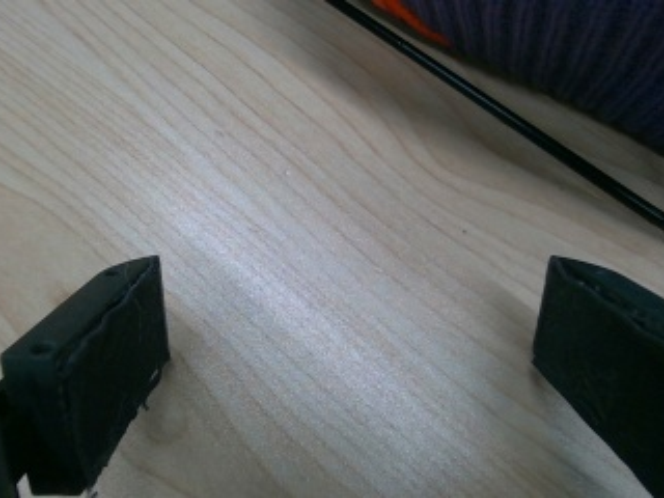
Input: Check whether point (403,154) lies at a greater depth than point (654,443). Answer in JSON.
Output: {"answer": true}
Input: Estimate the true distance between point (635,239) and point (268,156). Measure in cm. Answer in JSON.
Output: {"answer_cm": 10}
Input: Tell me how far into the scene point (490,198) sits, measured from the camera. Measure in cm. Answer in JSON.
Output: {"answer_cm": 12}
Input: In the actual world, point (403,154) is how far from point (654,443) (cm)? Answer in JSON.
Output: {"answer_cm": 9}
Input: the depth at point (268,156) (cm)? Answer in JSON.
Output: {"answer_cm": 12}
